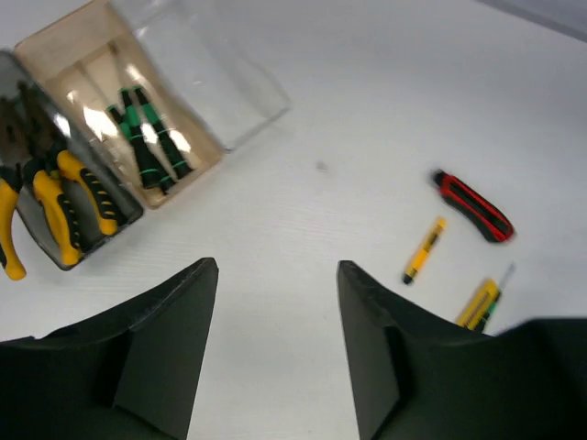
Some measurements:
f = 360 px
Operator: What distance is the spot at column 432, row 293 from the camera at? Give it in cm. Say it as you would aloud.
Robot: forty-eight centimetres
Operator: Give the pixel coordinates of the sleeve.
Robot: not in view
